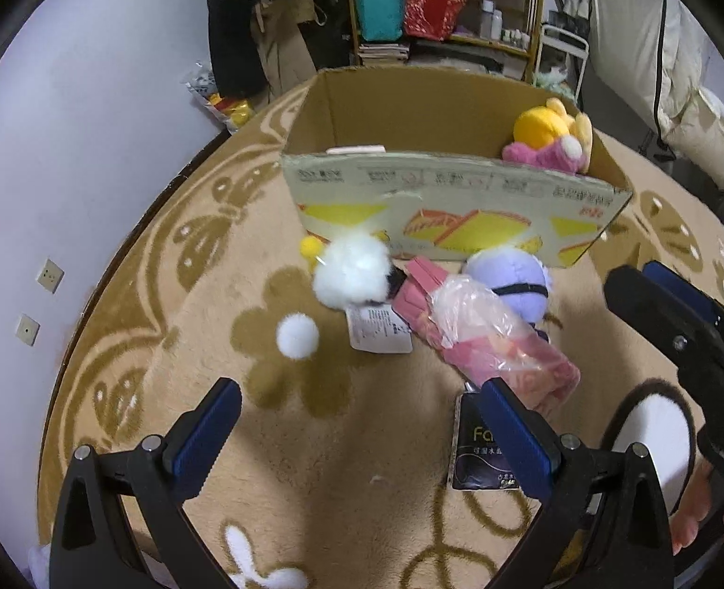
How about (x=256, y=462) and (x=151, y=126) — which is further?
(x=151, y=126)

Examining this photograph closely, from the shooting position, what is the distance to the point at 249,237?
258mm

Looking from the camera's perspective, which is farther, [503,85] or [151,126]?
[151,126]

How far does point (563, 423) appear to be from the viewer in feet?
0.537

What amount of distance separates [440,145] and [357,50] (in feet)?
3.122

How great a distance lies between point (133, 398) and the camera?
182 mm

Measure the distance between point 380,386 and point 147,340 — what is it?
0.763 feet

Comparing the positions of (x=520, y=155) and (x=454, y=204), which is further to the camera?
(x=520, y=155)

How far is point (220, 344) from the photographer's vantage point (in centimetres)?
20.8

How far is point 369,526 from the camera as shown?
145mm

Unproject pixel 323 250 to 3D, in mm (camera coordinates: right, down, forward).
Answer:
(-26, -30, 193)

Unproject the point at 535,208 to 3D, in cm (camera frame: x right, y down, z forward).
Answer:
(11.5, -5.7, 16.1)

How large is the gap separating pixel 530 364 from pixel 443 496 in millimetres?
103

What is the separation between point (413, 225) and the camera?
0.194 metres

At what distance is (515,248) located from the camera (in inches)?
7.71

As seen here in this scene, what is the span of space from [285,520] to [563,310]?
0.889 ft

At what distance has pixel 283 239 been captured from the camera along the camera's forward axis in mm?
255

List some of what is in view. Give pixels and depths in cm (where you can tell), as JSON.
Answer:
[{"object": "dark tissue pack", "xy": [482, 451], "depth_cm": 14.5}, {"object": "white fluffy plush", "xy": [351, 273], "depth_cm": 18.2}, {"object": "plastic bag", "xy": [482, 334], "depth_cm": 16.1}, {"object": "open cardboard box", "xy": [459, 217], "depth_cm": 18.1}, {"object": "purple plush", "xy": [510, 278], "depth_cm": 17.5}, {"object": "slipper", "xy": [651, 442]}]
